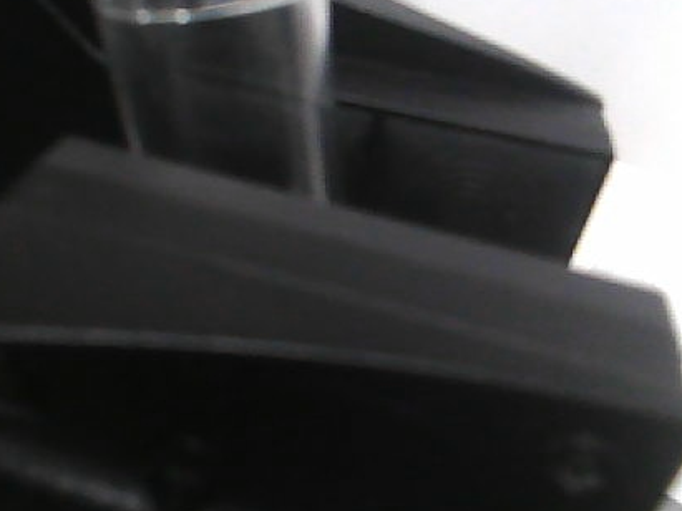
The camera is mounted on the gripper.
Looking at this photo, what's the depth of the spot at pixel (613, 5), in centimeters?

68.3 centimeters from the camera.

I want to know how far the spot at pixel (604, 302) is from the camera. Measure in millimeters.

Approximately 66 millimeters.

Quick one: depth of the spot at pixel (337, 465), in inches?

Roughly 2.5 inches.

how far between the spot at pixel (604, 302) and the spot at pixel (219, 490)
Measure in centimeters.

Around 3.3 centimeters, point to point.

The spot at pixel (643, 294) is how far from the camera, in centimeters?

It's about 6.7 centimeters away.

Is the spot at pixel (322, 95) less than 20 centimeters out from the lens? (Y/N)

Y

